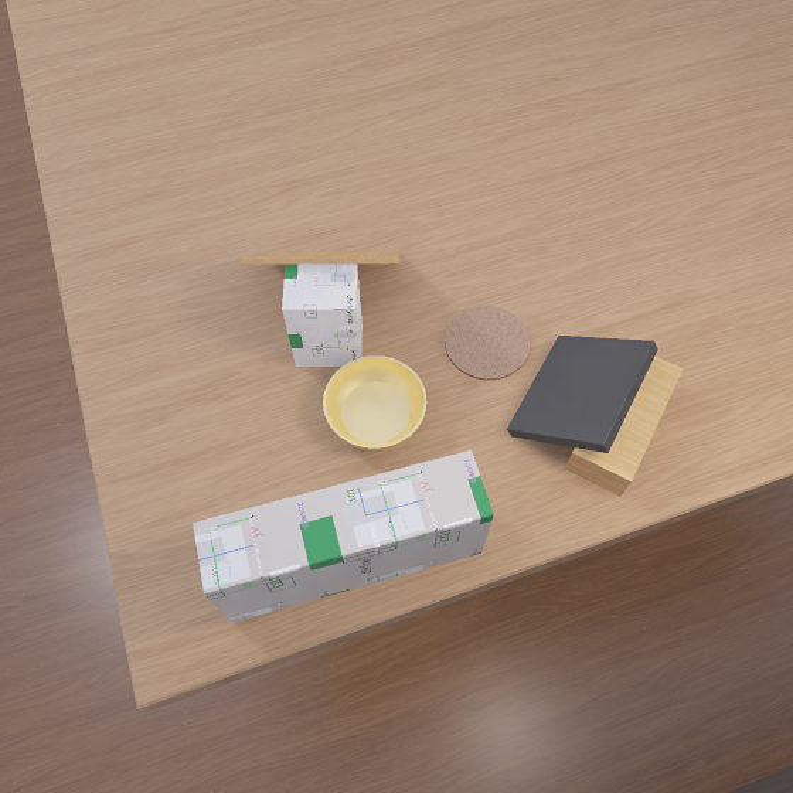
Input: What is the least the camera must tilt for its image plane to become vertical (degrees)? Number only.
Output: 63
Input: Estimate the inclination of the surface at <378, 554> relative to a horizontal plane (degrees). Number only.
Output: 90
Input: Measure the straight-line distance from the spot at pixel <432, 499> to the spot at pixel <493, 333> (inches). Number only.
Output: 10
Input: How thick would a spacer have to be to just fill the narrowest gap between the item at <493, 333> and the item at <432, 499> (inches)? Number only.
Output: 5
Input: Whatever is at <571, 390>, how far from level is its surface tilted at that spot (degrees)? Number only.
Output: 34
